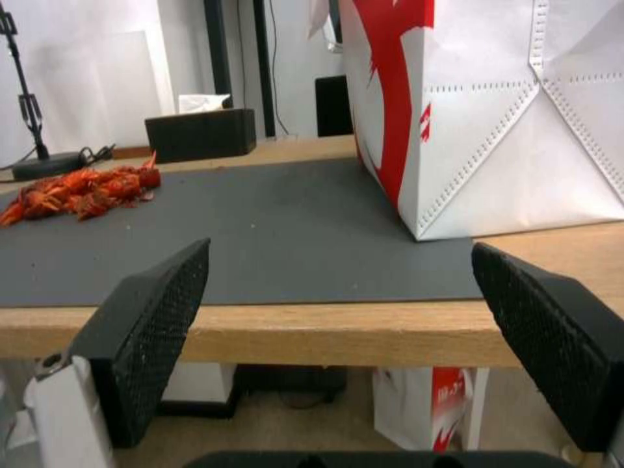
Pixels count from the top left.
what is distance of the point at (x=559, y=116) to the camera
Answer in cm. Answer: 25.7 cm
Quick one: depth of the point at (x=248, y=223)? Answer in cm. Answer: 35.5 cm
What's the 3D distance the point at (x=559, y=116) to the point at (x=526, y=385)? Answer in cm. Answer: 118.7 cm
Is the point at (x=578, y=96) nearer the camera than the point at (x=244, y=424), or is it the reverse? Answer: the point at (x=578, y=96)
Work out how far the point at (x=526, y=385) is from the camera's viewpoint. Answer in cm. Answer: 116.3 cm
Find the distance between the point at (x=248, y=223) and the point at (x=396, y=423). Answer in cm. Answer: 86.1 cm
Depth to the point at (x=366, y=123), please. Answer in cm. Answer: 35.9 cm
Distance of the point at (x=396, y=423) from the lens? Answer in cm. Answer: 100.0 cm
